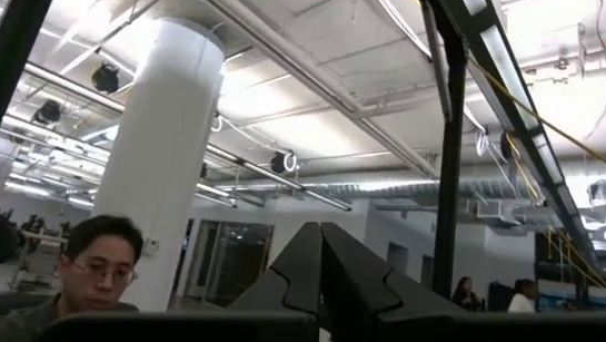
how much behind pixel <188, 103> is pixel <257, 234>
Give it in m. Number only.
Answer:
2.7
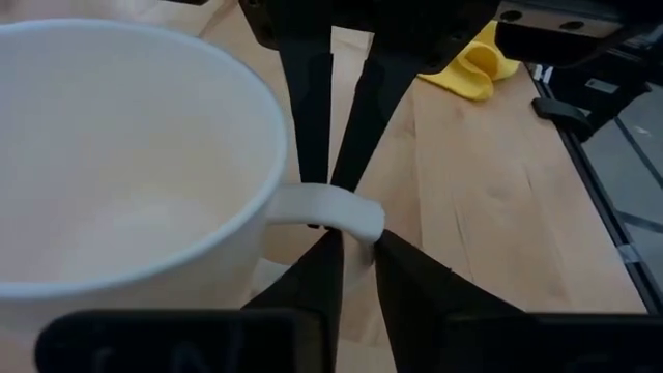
how much behind pixel <161, 268> is pixel <336, 130>
Give it in m. Number only.
Answer:
0.2
